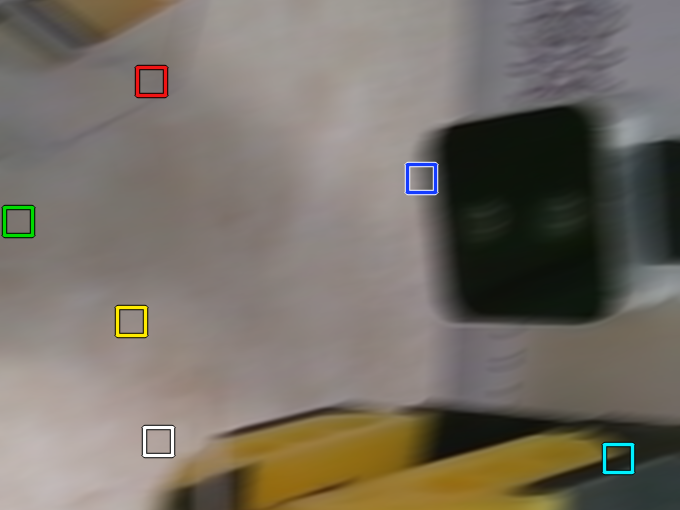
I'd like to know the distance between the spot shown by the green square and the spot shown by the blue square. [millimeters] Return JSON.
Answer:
{"answer_mm": 442}
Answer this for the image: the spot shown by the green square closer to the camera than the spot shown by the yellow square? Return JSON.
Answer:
{"answer": true}
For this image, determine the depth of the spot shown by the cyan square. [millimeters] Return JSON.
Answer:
{"answer_mm": 147}
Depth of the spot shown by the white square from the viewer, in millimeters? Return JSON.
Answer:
{"answer_mm": 351}
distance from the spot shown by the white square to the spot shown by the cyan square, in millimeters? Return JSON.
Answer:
{"answer_mm": 233}
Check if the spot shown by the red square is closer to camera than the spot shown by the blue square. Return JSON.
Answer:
{"answer": true}
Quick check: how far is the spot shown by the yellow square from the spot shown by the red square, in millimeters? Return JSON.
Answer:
{"answer_mm": 84}
